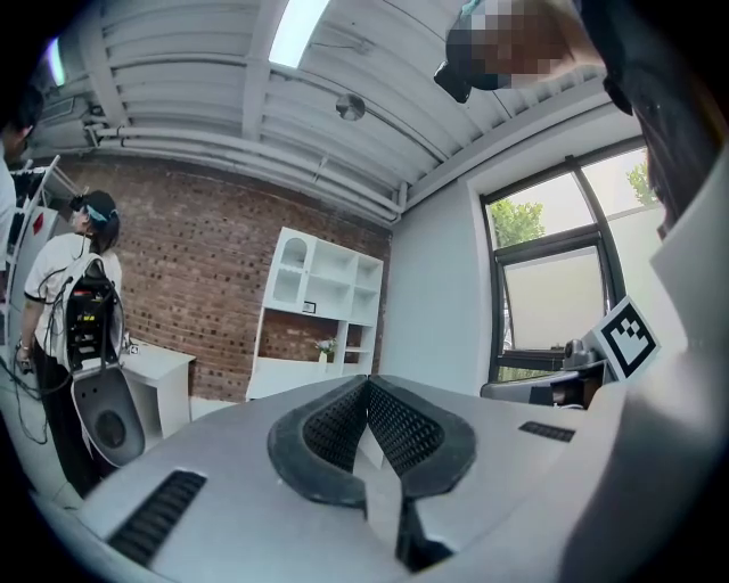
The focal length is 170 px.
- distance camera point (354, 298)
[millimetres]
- 1753 millimetres
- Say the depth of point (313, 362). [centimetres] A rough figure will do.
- 148 centimetres
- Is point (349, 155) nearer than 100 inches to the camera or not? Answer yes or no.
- yes
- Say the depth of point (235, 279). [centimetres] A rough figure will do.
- 128 centimetres
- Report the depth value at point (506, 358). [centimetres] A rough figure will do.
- 102 centimetres
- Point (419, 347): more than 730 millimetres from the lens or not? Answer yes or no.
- yes
